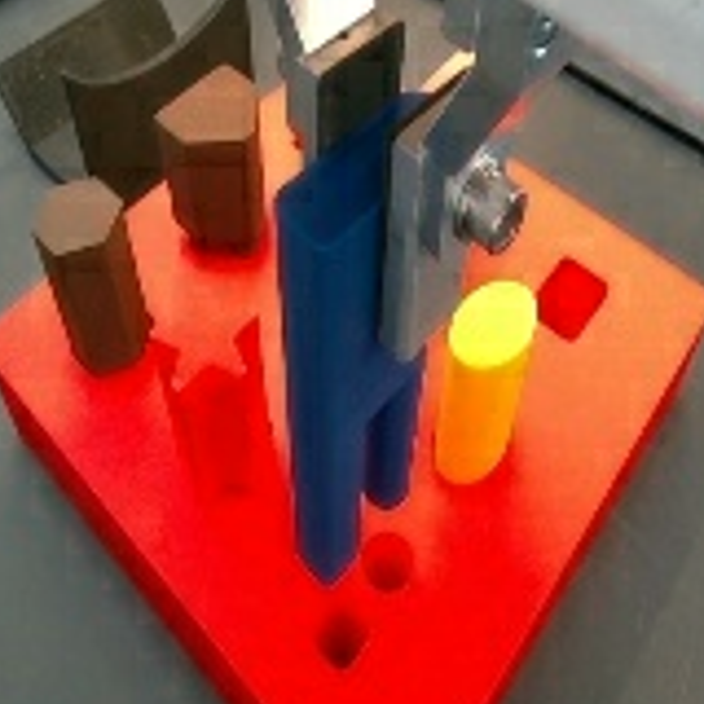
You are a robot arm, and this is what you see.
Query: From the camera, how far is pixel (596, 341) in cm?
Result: 29.2 centimeters
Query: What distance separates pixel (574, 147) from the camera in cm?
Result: 44.1 centimeters
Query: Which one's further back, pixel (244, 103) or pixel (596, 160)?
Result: pixel (596, 160)
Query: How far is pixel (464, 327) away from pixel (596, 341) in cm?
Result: 9.4 centimeters
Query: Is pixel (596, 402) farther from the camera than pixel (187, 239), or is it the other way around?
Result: pixel (187, 239)
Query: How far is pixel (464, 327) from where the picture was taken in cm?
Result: 22.6 centimeters
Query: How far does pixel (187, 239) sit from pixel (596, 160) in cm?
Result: 25.8 centimeters
